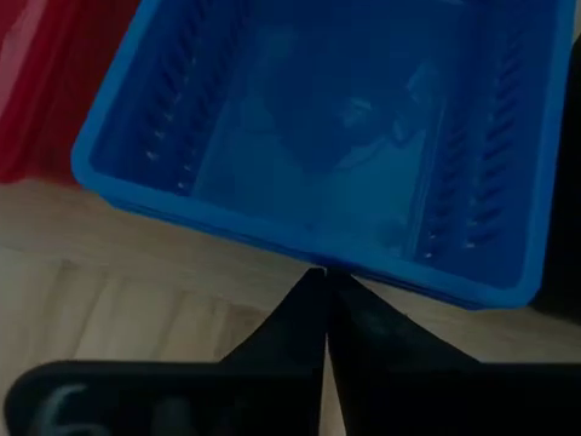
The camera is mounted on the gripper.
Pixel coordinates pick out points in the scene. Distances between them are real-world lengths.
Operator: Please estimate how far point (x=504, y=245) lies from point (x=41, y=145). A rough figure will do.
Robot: 0.13m
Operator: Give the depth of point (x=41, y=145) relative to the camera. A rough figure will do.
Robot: 0.11m
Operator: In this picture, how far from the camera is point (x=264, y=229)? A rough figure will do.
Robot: 0.09m
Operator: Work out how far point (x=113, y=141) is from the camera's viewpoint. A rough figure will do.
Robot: 0.10m
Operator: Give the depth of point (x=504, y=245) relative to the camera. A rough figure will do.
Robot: 0.10m
